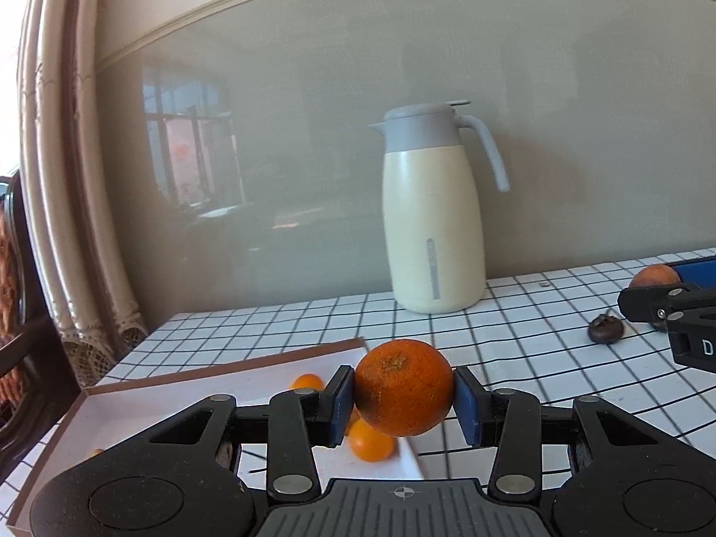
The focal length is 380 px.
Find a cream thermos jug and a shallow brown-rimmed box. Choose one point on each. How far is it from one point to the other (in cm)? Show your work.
Cream thermos jug: at (433, 217), depth ≈ 46.3 cm
Shallow brown-rimmed box: at (242, 367), depth ≈ 34.7 cm
Gap in the image plane ≈ 25.5 cm
Depth gap = 46.3 − 34.7 = 11.6 cm
Straight-line distance = √(gap in the image plane² + depth gap²) = √(25.5² + 11.6²) = 28.0 cm
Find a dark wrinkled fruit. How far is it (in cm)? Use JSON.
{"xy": [606, 329], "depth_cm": 36.5}
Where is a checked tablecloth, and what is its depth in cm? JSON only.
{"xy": [507, 339], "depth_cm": 42.1}
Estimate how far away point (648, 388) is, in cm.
28.8
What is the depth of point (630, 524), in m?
0.045
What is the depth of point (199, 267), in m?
0.631
